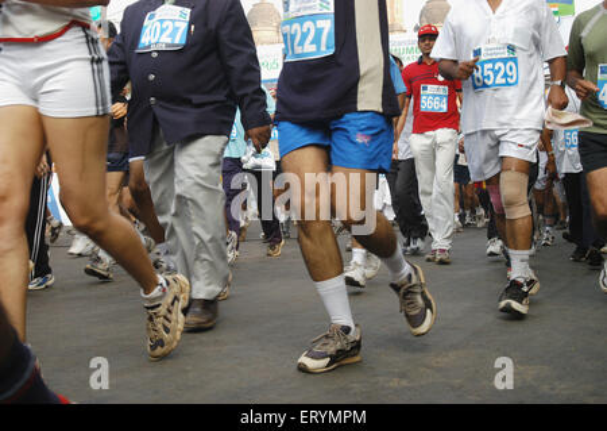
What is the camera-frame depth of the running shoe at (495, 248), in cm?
746.1
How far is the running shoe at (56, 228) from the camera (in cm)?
1019.5
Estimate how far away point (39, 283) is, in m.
6.148
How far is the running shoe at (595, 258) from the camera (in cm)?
653.5
